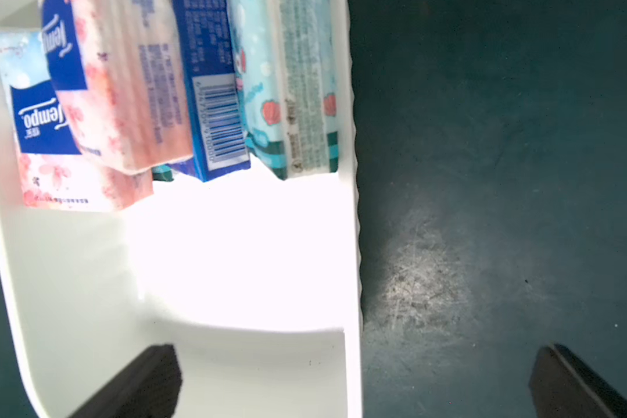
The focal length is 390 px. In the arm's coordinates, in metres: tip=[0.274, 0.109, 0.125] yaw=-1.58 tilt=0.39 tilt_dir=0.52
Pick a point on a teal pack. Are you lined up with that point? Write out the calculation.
Teal pack: at (278, 2)
Spot straight below the gripper: (397, 224)
Error right in the image ≈ -0.033 m
Error up in the image ≈ 0.089 m
Image right, in the arm's axes = (cos(yaw), sin(yaw)) = (cos(-1.58), sin(-1.58)) = (-0.009, -1.000)
Image up, in the arm's axes = (-sin(yaw), cos(yaw)) = (1.000, -0.009)
Move = error right × image right + error up × image up = -0.033 × (-0.009, -1.000) + 0.089 × (1.000, -0.009) = (0.089, 0.032) m
Target = tip + move = (0.274, 0.109) + (0.089, 0.032) = (0.363, 0.141) m
Length of the move = √(0.089² + 0.032²) = 0.095 m
Lined up (within 0.02 m)? 0.095 ≥ 0.02, so no
